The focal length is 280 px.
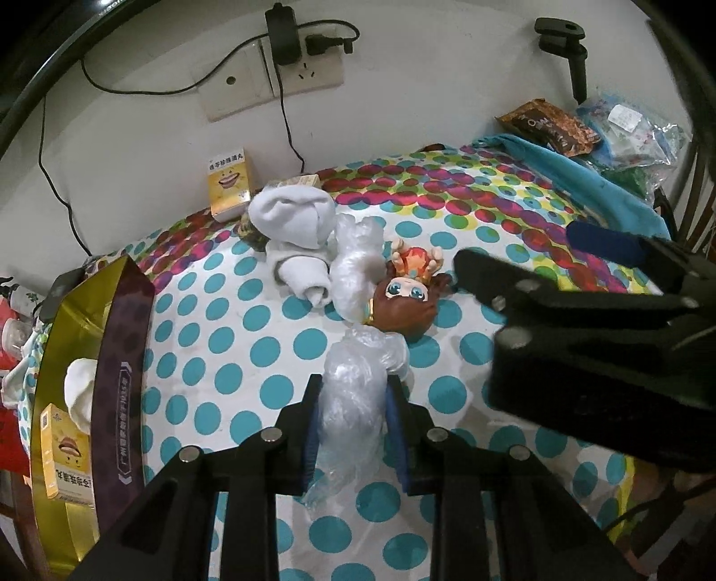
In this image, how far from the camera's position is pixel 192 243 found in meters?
0.283

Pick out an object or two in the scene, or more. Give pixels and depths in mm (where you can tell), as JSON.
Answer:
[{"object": "crumpled clear plastic bag", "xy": [358, 393]}, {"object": "polka-dot cloth", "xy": [250, 313], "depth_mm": 210}]

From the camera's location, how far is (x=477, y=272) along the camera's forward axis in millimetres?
96

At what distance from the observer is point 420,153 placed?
334mm

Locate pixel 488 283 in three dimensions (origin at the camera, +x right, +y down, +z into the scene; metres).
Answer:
(0.048, -0.009, 0.088)

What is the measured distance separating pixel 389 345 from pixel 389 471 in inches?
2.95

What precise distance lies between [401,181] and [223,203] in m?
0.205

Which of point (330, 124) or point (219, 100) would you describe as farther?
point (330, 124)

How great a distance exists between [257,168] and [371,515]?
38.2cm

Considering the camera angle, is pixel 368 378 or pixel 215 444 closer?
pixel 368 378

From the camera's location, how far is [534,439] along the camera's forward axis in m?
0.125

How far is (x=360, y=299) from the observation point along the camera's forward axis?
0.575 ft

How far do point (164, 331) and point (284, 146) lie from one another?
26.1 centimetres

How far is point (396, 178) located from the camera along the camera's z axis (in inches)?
11.74

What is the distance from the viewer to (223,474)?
6.0 cm

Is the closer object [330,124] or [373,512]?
[373,512]

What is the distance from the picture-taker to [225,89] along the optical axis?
21.2cm

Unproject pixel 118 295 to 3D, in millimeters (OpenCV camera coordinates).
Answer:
(-209, -12, 177)
